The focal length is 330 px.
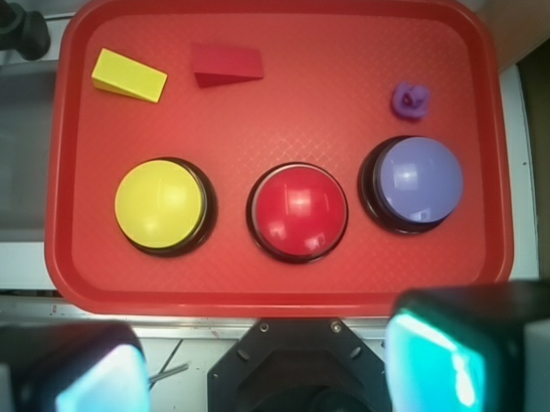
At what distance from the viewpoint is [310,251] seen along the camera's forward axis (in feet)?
0.869

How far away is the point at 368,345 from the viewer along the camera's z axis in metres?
0.279

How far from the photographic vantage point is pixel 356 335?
0.896 feet

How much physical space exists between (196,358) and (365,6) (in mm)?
357

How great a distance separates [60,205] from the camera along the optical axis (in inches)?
11.19

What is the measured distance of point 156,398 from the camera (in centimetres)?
27.2

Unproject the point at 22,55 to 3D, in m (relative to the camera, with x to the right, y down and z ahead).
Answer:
(-0.247, -0.149, 0.305)

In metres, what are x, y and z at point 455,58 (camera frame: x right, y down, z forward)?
(0.174, -0.142, 0.314)

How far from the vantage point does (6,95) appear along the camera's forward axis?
31.2 cm

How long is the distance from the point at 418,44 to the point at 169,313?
1.102 feet

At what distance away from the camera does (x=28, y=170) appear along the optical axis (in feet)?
1.023

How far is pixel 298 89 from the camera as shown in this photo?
12.10 inches

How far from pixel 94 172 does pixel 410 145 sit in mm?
276

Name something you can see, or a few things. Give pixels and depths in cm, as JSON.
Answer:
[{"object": "dark-red wedge block", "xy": [226, 64], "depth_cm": 29.2}, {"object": "red tray", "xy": [266, 293], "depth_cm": 28.3}, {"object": "yellow wedge", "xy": [128, 75], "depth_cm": 29.1}, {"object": "yellow button", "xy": [159, 203], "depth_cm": 25.6}, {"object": "small purple duck", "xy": [410, 98], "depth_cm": 29.2}, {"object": "red button", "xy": [298, 211], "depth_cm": 26.0}]

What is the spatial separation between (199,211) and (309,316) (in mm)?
125
